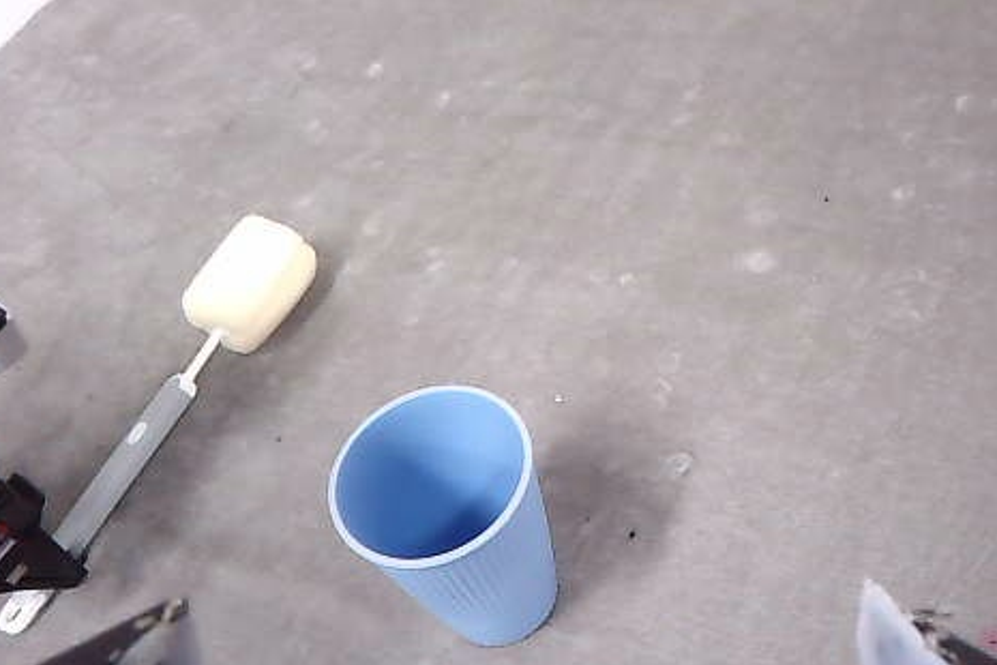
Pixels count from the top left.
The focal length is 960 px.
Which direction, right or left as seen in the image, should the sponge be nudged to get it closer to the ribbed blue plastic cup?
right
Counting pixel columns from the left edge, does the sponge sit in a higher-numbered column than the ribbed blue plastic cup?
no
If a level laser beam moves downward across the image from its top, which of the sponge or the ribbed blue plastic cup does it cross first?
the sponge
